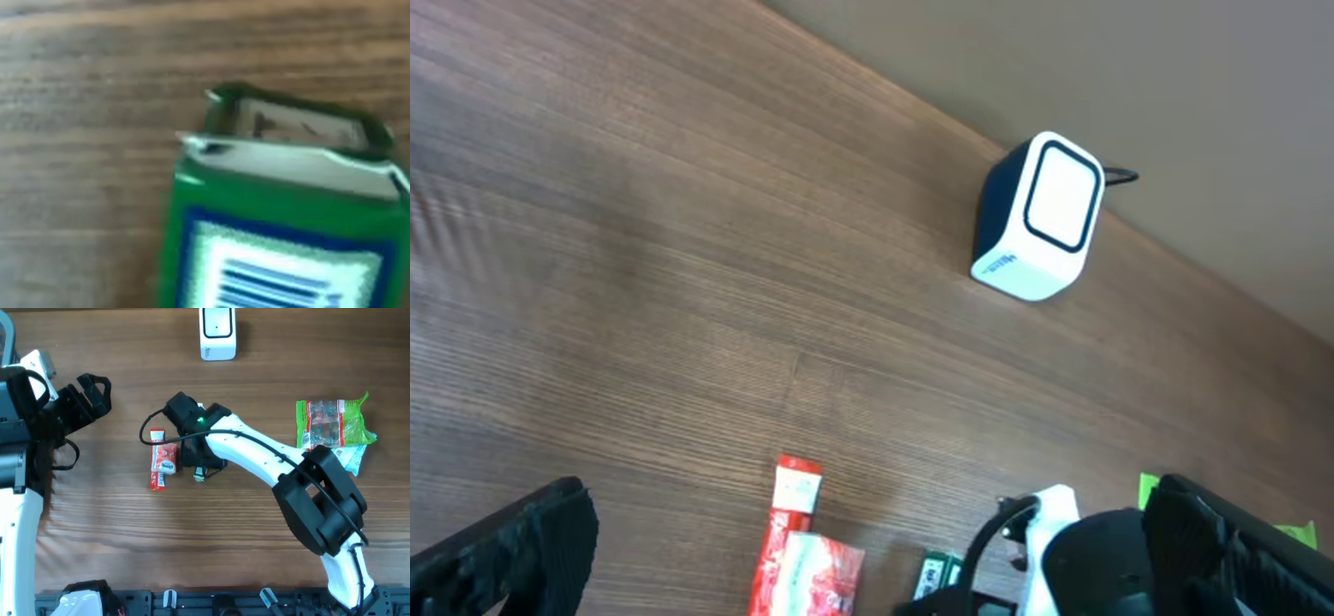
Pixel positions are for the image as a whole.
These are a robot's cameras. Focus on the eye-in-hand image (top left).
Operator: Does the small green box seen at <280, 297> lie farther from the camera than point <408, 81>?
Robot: No.
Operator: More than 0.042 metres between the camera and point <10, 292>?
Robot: Yes.
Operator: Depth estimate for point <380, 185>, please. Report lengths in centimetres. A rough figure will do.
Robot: Around 6 centimetres.
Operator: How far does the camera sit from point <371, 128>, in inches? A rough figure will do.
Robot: About 3 inches from the camera.
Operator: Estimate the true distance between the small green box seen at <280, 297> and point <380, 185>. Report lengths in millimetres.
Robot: Looks like 14 millimetres.
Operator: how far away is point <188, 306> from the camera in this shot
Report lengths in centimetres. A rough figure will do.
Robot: 6 centimetres.
